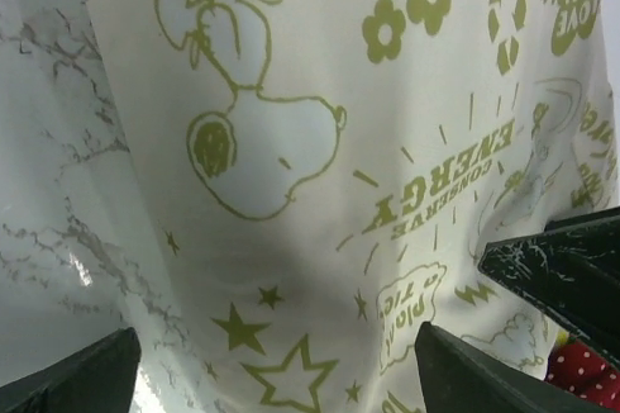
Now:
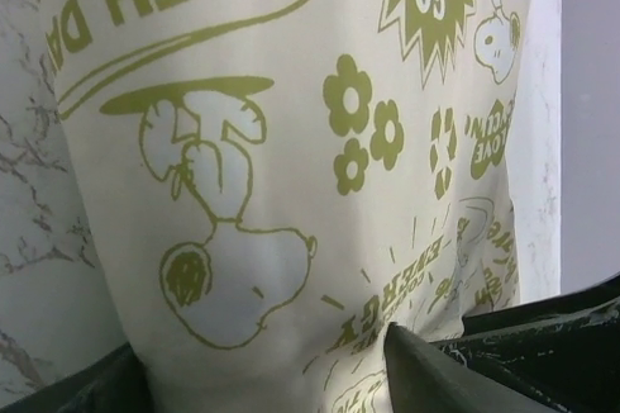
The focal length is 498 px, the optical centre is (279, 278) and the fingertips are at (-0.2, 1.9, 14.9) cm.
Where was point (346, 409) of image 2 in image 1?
[397, 301]
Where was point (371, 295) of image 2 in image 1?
[414, 176]
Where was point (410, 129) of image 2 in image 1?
out of view
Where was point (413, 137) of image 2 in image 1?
out of view
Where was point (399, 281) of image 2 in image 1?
[453, 166]
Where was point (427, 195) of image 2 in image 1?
[486, 69]
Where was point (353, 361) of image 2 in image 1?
[397, 246]
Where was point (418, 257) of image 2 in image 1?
[478, 141]
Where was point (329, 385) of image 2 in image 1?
[371, 269]
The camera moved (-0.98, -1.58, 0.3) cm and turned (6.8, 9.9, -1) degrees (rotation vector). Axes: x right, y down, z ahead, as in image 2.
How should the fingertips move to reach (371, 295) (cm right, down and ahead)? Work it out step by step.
Same point in image 1: (414, 176)
Lens distortion: small
With the camera's turn undone = (414, 176) rotated by (-6.8, -9.9, 1) degrees = (325, 240)
Shift in y = 240 − 295 = -55 px
Pixels from centre = 240 − 278 = -38 px
Depth = (focal length × move down − pixels from centre × move ahead) ÷ shift = (498 × (-1.58) − (-38) × 0.3) ÷ (-55) = (-786.84 − (-11.4)) ÷ (-55) = -775.44 ÷ (-55) = 14.1 cm
Right of the camera = (x − centre x) × depth ÷ focal length = (371 − 279) × 14.1 ÷ 498 = 2.6 cm
Down from the camera = (y − centre y) × depth ÷ focal length = (295 − 278) × 14.1 ÷ 498 = 0.5 cm
From the fingertips = (right, down, depth) − fingertips = (2.6, 0.5, 14.1) − (-0.2, 1.9, 14.9) = (2.8, -1.4, -0.8) cm
Between the fingers? maybe
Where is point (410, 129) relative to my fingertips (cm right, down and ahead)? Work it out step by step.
Same point in image 1: out of view, so can't triangulate
Depth by eye ≈ 13.6 cm
Right of the camera = (x − centre x) × depth ÷ focal length = (410 − 279) × 13.6 ÷ 498 = 3.6 cm
Down from the camera = (y − centre y) × depth ÷ focal length = (129 − 278) × 13.6 ÷ 498 = -4.1 cm
From the fingertips = (right, down, depth) − fingertips = (3.6, -4.1, 13.6) − (-0.2, 1.9, 14.9) = (3.8, -6.0, -1.3) cm
Between the fingers? no
